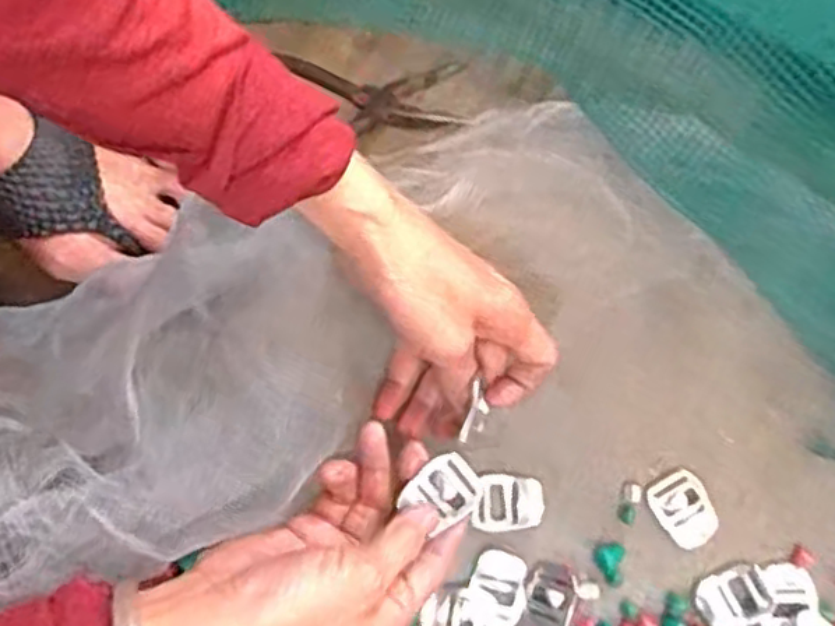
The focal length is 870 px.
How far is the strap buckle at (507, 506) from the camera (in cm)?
47.3
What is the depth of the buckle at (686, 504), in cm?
47.8
